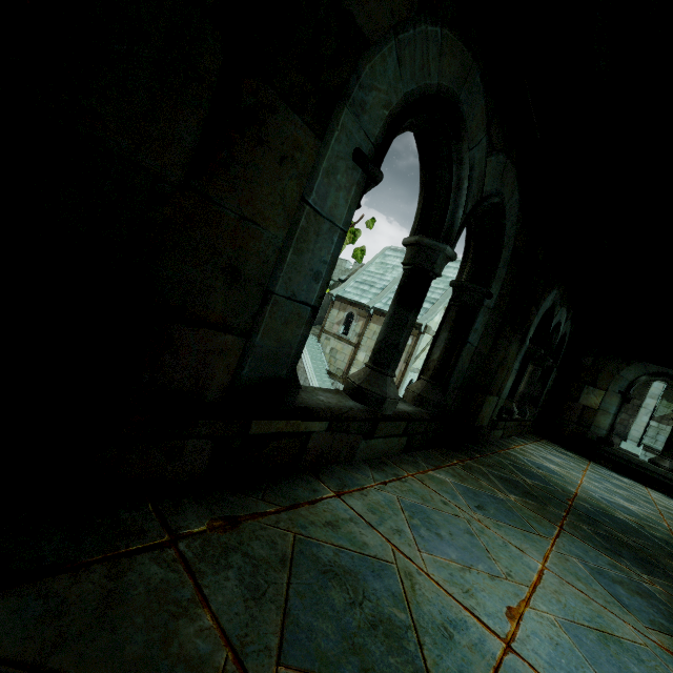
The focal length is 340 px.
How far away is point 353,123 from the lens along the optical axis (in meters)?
1.37

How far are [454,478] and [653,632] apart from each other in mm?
1247

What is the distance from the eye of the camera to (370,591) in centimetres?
120

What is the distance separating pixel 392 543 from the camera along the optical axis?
1529mm

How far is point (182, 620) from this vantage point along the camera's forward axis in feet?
2.82

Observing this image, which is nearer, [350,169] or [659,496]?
[350,169]

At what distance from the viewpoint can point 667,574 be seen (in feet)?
7.95

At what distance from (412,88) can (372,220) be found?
2.67 ft

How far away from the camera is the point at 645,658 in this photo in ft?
4.63

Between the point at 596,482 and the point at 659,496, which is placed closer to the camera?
the point at 596,482

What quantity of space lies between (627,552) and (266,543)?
293 centimetres

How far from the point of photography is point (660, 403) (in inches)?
703

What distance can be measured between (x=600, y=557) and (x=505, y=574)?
3.95 feet

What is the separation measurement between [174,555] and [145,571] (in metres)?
0.09

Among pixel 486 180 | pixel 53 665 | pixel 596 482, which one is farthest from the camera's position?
pixel 596 482

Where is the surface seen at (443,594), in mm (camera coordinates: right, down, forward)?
(420, 1016, 1324)

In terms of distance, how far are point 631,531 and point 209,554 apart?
154 inches

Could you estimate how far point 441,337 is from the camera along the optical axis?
3080 millimetres

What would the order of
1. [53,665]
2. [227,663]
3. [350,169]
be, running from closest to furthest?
[53,665] < [227,663] < [350,169]

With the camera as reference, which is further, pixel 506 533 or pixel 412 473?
pixel 412 473

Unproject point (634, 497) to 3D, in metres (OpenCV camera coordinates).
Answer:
(4.25, 2.30, 4.80)

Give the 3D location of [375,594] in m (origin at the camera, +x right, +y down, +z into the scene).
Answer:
(0.14, 0.91, 1.19)

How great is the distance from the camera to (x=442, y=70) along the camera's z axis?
1649mm
